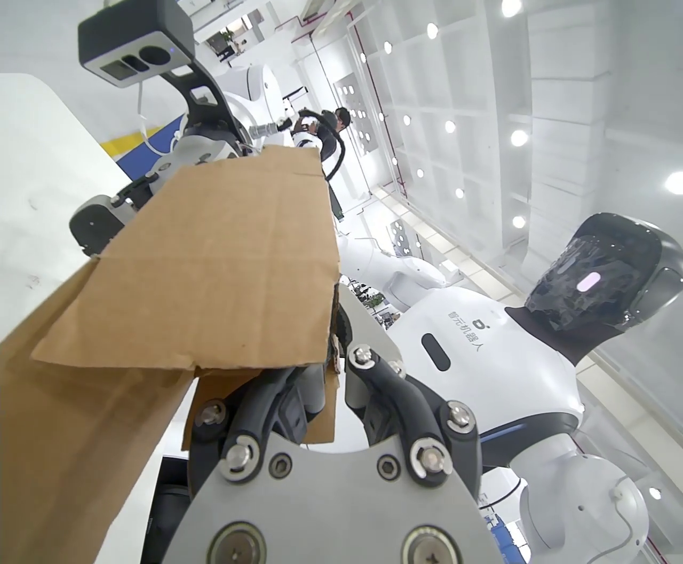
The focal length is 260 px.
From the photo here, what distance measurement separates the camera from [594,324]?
0.395 m

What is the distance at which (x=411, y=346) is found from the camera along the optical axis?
17.04 inches

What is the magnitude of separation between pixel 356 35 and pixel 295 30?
1.504 m

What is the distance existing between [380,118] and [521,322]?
26.588 feet

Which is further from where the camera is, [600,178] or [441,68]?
[441,68]

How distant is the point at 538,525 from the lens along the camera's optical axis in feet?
0.955

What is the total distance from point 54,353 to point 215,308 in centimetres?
4.4

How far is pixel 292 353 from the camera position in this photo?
0.222 ft

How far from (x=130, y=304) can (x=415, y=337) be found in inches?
16.62

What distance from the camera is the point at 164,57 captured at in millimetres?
148

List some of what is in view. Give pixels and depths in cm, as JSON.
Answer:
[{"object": "carton", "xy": [213, 257], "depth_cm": 8.8}]

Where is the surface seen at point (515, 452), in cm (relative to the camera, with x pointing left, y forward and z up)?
(-25.6, 33.8, -22.8)

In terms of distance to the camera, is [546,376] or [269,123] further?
[546,376]

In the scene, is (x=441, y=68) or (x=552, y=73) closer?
(x=552, y=73)

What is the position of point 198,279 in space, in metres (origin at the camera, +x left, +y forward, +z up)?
(0.043, 0.081, 0.003)

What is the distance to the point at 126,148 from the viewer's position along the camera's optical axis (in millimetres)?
1789

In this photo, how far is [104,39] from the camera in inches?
5.10

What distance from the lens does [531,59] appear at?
3038 millimetres
